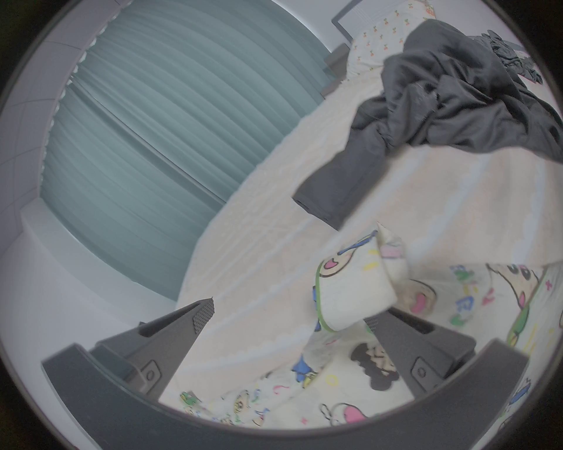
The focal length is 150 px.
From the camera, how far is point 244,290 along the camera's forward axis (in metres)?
0.271

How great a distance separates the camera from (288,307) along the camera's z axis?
17.7 centimetres

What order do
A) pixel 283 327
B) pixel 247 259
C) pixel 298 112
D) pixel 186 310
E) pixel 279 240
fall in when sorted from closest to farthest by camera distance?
1. pixel 186 310
2. pixel 283 327
3. pixel 279 240
4. pixel 247 259
5. pixel 298 112

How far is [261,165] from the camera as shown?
2.838 feet

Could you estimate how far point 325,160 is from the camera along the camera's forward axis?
12.54 inches

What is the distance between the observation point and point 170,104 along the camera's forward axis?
0.806 meters

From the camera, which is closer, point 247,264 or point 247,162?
point 247,264

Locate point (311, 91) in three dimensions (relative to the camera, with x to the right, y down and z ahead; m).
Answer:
(0.269, -1.188, 1.058)

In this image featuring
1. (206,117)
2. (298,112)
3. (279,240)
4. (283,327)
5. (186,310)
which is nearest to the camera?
(186,310)

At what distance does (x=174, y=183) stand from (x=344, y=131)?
4.438 feet

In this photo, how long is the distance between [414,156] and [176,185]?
58.57 inches

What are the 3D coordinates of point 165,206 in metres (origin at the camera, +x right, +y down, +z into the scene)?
(-1.081, -0.180, 1.198)

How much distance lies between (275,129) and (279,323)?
1302 mm

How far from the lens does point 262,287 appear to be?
9.36 inches

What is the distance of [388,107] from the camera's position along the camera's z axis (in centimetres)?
13.5

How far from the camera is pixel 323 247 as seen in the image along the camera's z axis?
0.636 ft

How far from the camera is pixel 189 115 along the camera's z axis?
89.6 centimetres

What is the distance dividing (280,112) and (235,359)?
142.4cm

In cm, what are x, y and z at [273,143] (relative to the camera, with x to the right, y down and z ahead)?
(-6.1, -67.5, 115.9)

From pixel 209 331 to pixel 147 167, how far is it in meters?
1.421

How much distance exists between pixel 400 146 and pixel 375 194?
9.3cm

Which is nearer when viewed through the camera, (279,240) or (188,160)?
(279,240)
